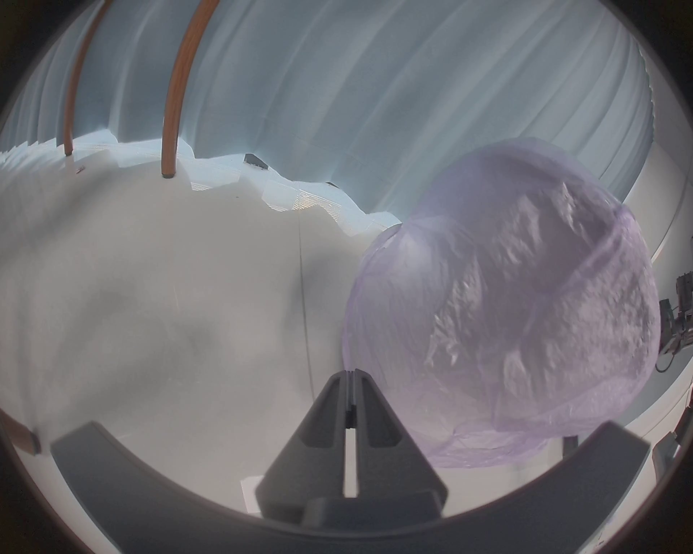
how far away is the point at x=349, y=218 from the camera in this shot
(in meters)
0.461 m.
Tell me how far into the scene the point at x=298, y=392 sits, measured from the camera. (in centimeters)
16.4 cm.
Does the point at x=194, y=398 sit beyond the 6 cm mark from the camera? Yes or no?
Yes.
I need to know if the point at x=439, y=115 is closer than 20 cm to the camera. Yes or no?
No.
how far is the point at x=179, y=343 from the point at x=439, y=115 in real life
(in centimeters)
59.6 cm.
